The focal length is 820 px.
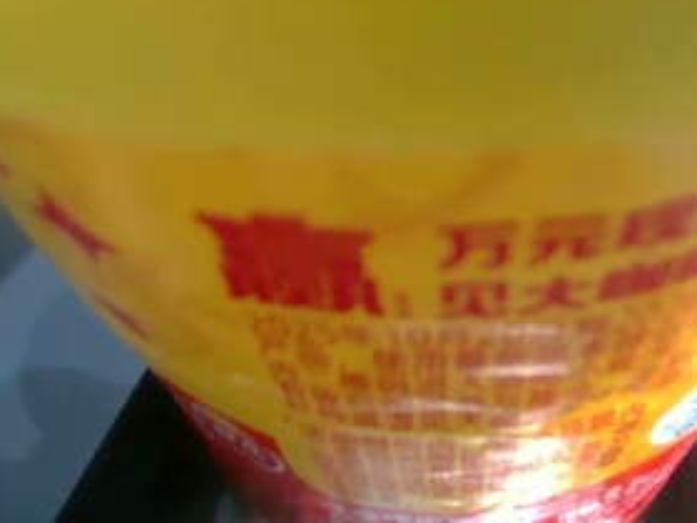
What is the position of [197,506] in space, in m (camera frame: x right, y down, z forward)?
(-0.015, 0.025, 0.081)

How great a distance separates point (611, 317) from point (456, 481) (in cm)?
2.3

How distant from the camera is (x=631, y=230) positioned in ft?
0.135

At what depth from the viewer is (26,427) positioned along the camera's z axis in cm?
27.2

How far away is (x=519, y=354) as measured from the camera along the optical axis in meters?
0.049

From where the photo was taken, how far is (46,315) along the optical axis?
0.299 metres

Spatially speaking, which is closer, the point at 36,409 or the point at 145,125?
the point at 145,125

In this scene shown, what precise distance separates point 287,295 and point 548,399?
0.065 ft

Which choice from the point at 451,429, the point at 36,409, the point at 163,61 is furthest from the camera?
the point at 36,409

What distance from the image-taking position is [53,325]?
29.6 centimetres

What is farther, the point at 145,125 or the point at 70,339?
the point at 70,339

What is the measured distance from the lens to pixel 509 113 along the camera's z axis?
3.6cm

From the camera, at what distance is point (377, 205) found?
0.131 ft

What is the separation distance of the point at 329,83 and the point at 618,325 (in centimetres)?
2.3

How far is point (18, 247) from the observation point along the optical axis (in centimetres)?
31.4

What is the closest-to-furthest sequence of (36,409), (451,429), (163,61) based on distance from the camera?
(163,61) → (451,429) → (36,409)

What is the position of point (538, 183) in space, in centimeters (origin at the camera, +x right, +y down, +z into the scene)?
(0.9, -0.4, 3.8)

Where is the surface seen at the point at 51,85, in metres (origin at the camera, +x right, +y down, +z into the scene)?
(-0.014, -0.008, 0.038)

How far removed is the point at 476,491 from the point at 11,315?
26.6 centimetres

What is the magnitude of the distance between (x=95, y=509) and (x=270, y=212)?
2.07 inches

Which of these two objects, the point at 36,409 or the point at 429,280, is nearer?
the point at 429,280

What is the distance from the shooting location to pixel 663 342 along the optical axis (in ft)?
0.167
